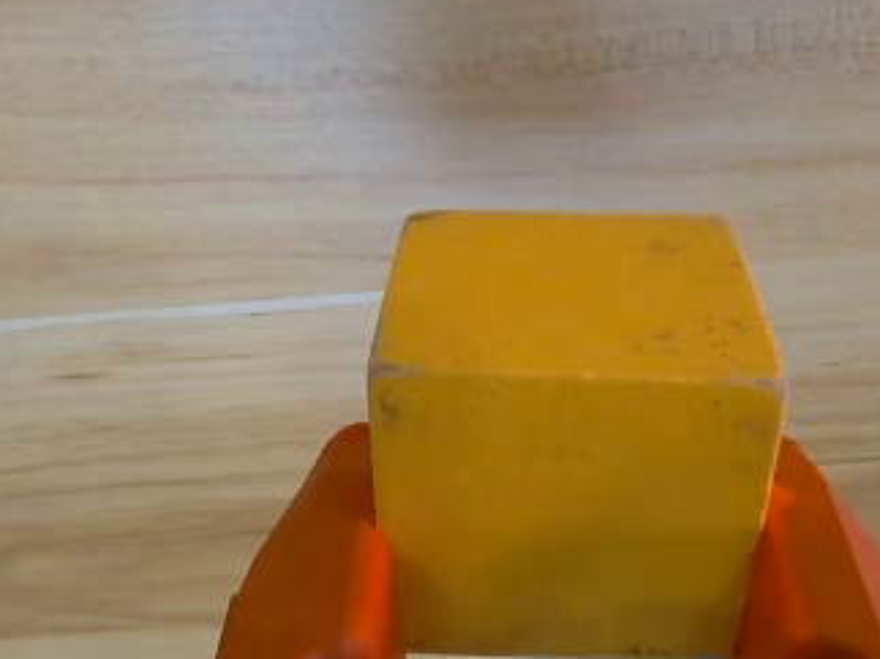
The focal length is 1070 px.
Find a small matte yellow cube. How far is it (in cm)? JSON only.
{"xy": [576, 379], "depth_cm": 10.8}
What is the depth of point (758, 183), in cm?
21.3
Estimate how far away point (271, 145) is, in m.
0.206
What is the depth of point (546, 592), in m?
0.124
